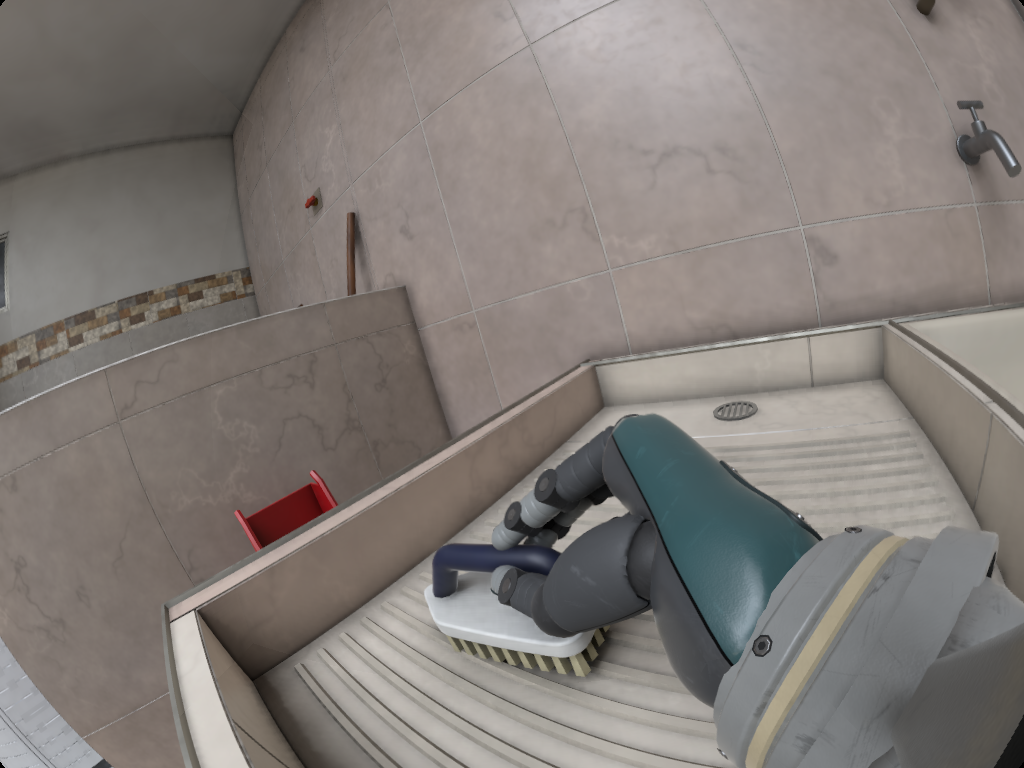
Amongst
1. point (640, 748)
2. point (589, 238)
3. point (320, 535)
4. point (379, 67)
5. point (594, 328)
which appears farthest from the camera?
point (379, 67)

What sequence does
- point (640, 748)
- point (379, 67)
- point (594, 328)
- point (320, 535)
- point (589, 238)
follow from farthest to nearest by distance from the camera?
point (379, 67) → point (594, 328) → point (589, 238) → point (320, 535) → point (640, 748)

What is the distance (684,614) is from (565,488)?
9.2 cm

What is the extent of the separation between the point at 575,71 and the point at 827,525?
2.226 ft

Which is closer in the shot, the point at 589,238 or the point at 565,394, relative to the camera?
the point at 565,394

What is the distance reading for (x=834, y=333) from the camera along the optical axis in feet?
1.204

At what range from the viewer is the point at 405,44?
2.063 ft

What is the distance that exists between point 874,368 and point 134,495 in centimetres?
109.0

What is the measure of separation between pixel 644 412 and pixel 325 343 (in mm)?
597

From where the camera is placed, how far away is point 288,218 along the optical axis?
1149mm

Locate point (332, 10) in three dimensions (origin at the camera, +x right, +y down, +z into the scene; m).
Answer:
(-0.582, -1.211, 0.717)

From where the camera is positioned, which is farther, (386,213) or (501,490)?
(386,213)

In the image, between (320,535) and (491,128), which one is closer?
(320,535)

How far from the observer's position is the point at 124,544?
345 millimetres

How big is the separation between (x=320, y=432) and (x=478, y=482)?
1.447ft

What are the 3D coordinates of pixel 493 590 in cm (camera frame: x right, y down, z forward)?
(-0.9, 9.7, 16.2)

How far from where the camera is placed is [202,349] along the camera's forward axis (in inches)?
19.79

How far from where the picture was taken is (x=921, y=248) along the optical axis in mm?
271

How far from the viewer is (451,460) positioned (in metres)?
0.358

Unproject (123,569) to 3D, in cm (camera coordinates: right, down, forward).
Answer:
(-62.2, 29.7, 33.2)

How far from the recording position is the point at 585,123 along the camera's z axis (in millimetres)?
503

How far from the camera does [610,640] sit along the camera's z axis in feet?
0.582

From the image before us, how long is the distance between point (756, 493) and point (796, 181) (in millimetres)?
515
